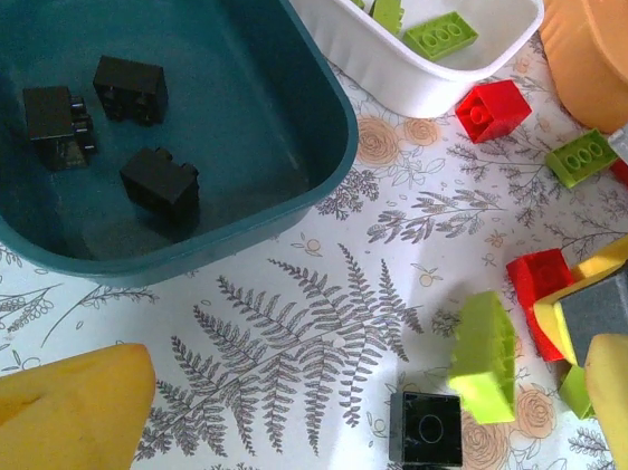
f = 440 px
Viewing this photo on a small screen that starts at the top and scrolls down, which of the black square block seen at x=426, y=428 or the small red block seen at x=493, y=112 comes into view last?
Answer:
the black square block
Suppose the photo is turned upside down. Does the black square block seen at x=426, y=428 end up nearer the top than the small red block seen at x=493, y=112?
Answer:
yes
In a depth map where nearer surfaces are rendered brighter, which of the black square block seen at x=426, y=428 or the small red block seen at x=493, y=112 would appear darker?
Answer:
the small red block
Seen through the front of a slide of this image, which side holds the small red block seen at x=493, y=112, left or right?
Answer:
right
